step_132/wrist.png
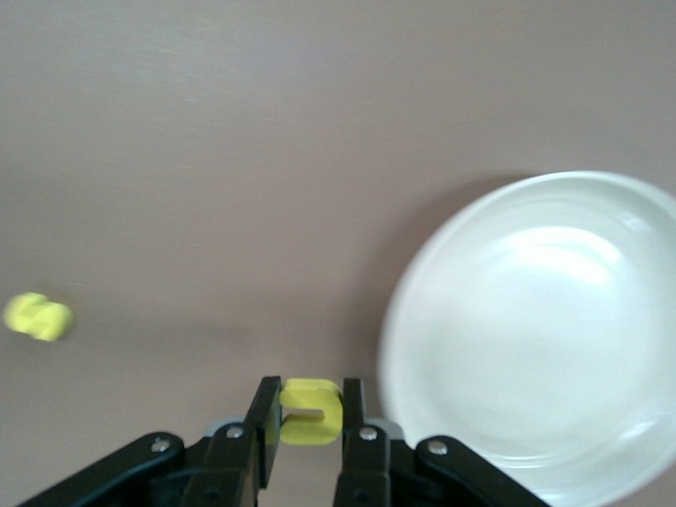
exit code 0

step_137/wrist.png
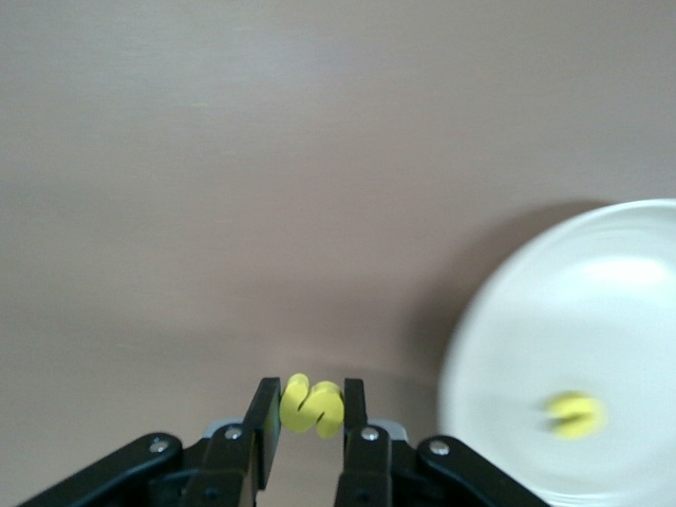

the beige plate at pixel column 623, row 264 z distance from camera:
216 millimeters
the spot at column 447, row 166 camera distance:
210 millimeters
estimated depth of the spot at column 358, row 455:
108 millimeters
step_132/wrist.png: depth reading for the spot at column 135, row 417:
234 millimeters
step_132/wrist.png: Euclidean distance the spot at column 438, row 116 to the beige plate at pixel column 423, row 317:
111 millimeters
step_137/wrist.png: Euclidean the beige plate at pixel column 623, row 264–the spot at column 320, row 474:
203 millimeters
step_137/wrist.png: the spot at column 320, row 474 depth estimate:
233 millimeters
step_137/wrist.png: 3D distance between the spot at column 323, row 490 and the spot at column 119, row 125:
226 millimeters
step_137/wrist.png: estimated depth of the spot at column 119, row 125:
199 millimeters
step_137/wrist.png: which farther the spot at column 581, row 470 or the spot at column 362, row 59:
The spot at column 581, row 470
